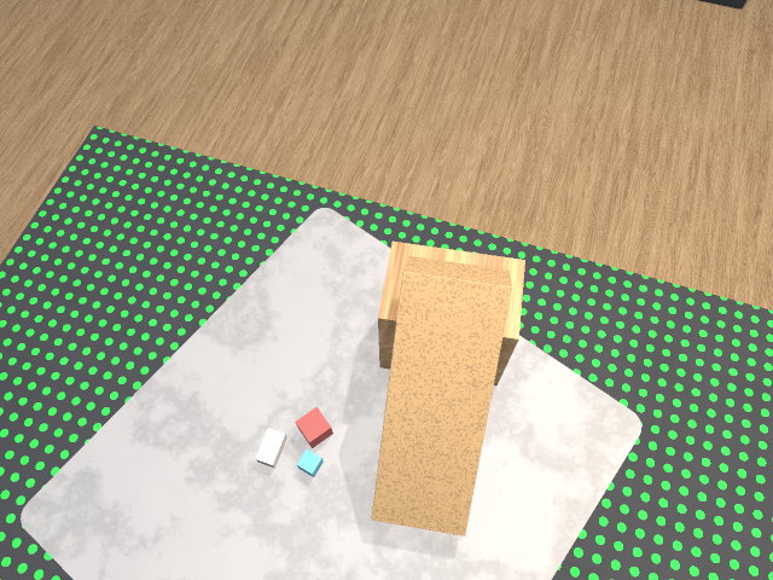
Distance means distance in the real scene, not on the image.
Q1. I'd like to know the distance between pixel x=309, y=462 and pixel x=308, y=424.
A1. 1.4 inches

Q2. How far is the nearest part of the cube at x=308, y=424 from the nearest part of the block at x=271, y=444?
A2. 0.6 inches

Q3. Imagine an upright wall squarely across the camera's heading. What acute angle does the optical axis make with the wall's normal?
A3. 64 degrees

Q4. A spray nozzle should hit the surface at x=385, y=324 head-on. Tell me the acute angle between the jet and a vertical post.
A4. 88 degrees

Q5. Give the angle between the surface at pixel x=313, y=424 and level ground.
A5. 0 degrees

